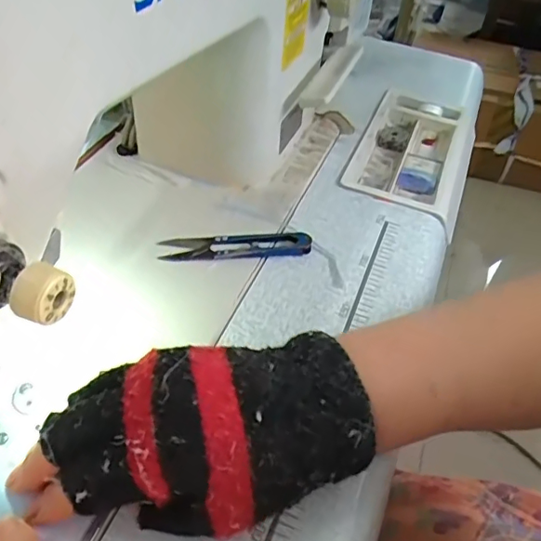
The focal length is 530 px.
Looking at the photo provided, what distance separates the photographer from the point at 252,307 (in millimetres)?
343

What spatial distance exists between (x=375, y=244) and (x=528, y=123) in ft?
4.543

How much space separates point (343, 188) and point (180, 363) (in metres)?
0.253

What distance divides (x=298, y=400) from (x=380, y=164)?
31.1 centimetres

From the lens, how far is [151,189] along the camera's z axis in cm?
41.6

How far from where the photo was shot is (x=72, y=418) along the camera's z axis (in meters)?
0.222

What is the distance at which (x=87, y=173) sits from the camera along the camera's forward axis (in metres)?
0.418

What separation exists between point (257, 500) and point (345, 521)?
0.064 m

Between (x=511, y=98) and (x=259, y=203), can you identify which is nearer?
(x=259, y=203)

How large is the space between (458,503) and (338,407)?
0.847 ft

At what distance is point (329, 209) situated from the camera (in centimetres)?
41.5

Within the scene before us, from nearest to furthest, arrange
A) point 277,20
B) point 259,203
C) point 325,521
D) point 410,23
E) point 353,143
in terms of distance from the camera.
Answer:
point 325,521, point 277,20, point 259,203, point 353,143, point 410,23

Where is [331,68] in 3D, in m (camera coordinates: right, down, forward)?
(0.051, -0.170, 0.447)

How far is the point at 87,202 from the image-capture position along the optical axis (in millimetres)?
397

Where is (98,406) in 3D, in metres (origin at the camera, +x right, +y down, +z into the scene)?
(-0.071, 0.057, 0.221)

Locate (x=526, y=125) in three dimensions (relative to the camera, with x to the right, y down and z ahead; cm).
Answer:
(74.4, -42.3, 154.6)

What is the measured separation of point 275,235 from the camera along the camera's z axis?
38.0cm

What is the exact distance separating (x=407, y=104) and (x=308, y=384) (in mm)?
386

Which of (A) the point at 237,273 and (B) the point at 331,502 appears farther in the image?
(A) the point at 237,273

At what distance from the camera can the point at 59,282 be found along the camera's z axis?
17.3cm

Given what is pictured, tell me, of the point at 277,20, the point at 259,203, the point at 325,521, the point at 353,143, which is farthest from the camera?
the point at 353,143

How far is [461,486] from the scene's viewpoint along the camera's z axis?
0.429 meters

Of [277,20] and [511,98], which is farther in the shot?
[511,98]
